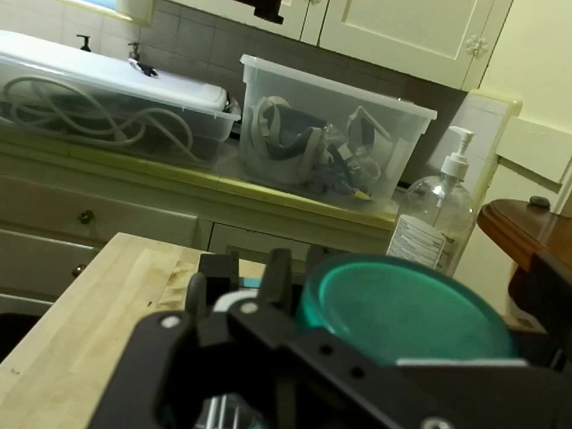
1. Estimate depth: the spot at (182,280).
54.9 centimetres
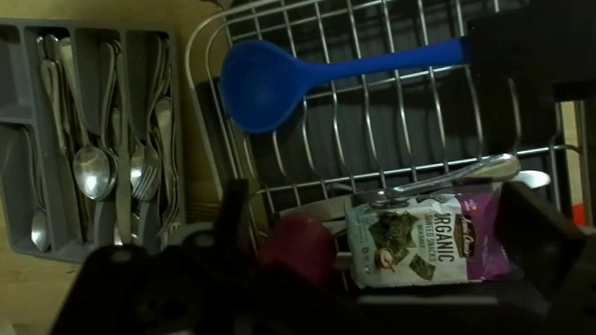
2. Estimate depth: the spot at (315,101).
45.3 centimetres
